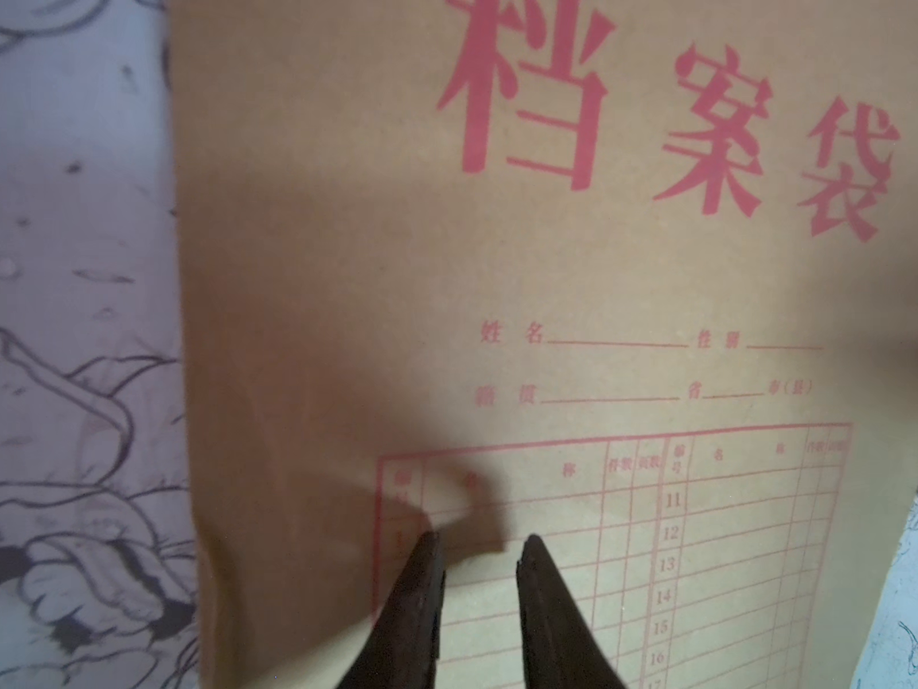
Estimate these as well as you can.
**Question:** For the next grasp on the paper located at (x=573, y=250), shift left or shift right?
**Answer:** right

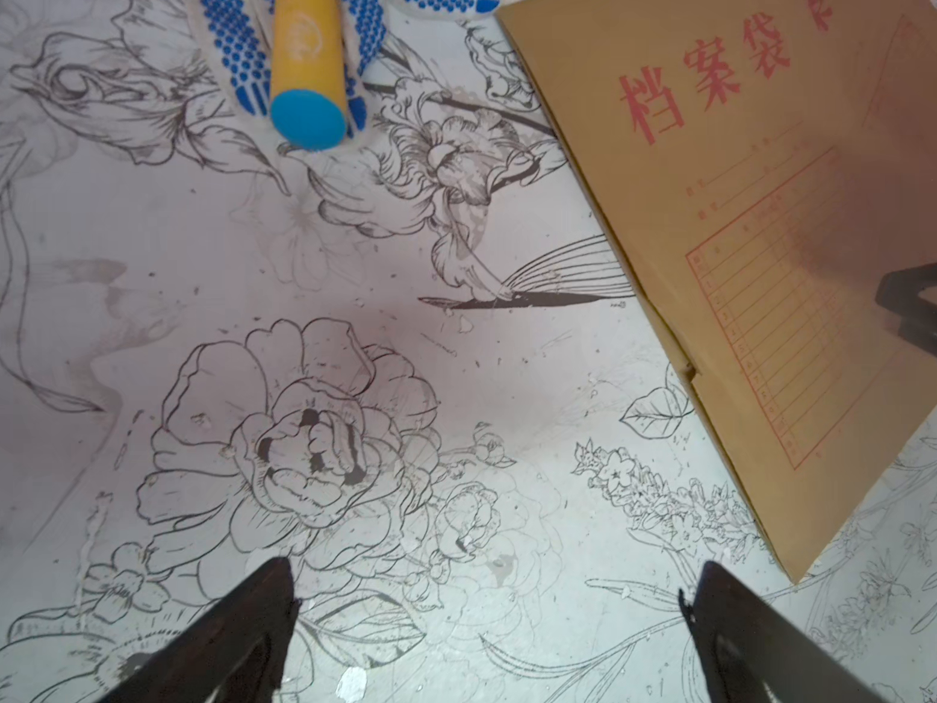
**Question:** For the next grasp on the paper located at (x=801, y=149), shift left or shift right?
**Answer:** right

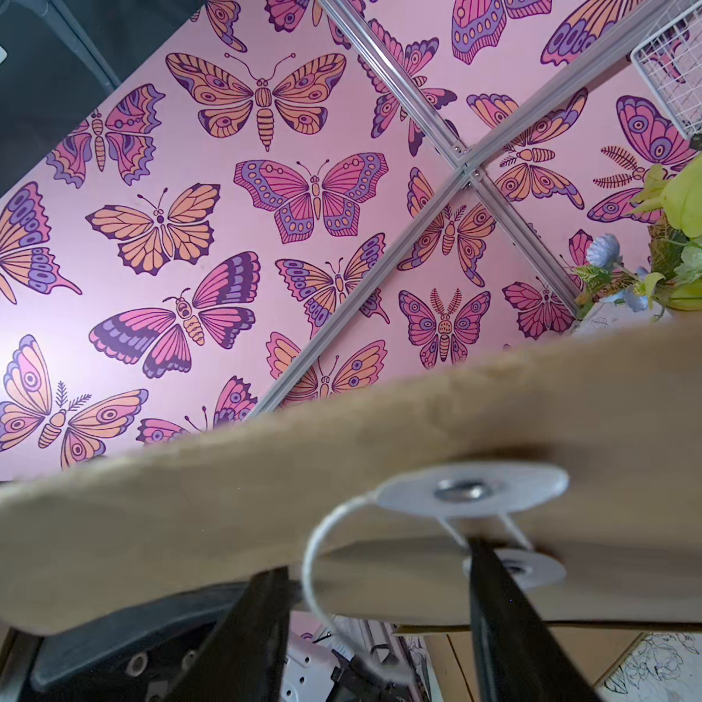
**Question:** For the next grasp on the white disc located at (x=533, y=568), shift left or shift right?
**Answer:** right

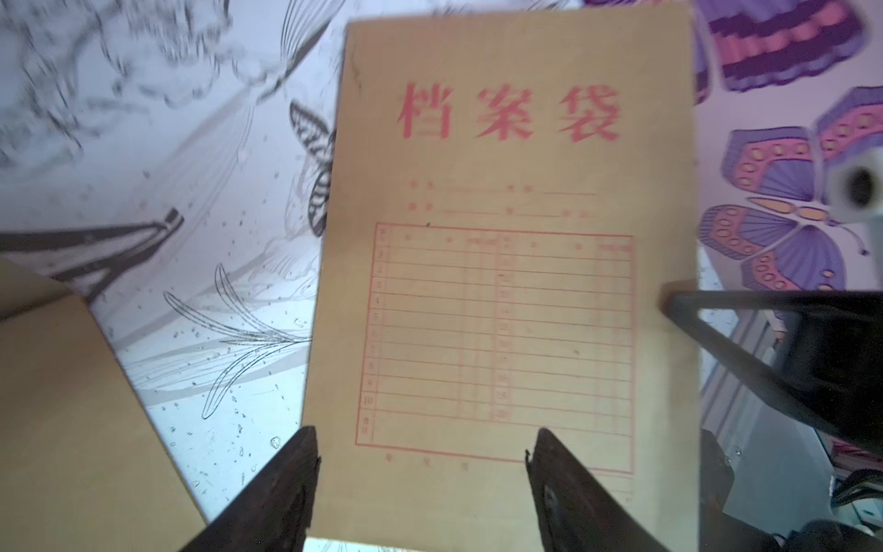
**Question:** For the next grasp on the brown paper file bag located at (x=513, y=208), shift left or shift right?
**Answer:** right

